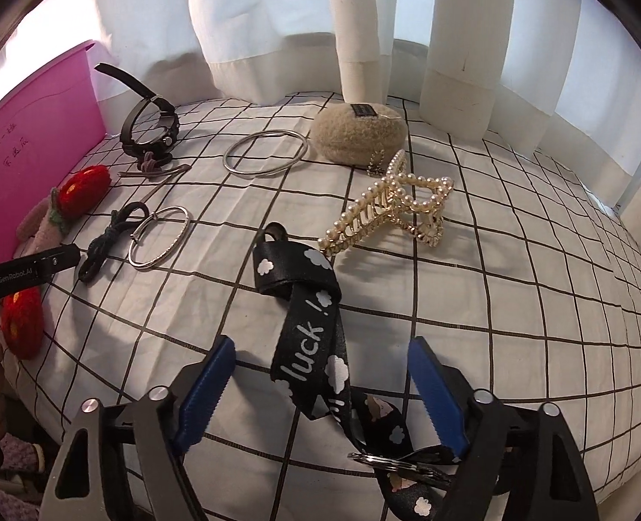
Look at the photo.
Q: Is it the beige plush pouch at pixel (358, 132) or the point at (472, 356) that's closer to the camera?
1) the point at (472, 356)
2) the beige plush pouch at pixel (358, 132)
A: 1
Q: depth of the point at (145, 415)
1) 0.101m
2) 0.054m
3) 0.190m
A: 2
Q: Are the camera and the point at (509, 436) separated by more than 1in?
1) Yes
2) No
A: 1
